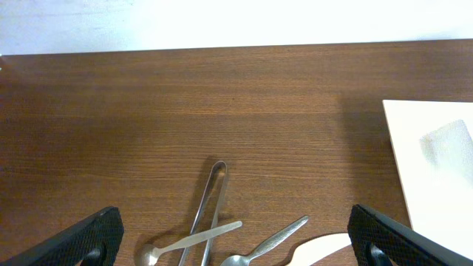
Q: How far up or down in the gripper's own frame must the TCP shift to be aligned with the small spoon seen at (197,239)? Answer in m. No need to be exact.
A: 0.16m down
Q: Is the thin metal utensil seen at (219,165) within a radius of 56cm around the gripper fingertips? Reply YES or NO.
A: YES
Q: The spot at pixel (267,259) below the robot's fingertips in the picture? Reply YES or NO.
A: YES
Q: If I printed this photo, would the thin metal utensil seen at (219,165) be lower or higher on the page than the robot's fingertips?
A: higher
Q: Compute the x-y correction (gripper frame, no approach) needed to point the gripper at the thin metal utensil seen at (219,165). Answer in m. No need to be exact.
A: 0.03m to the left; 0.12m down
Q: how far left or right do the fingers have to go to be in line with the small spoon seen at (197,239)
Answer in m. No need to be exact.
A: 0.05m to the left
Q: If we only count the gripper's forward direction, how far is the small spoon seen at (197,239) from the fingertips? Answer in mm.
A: around 127mm
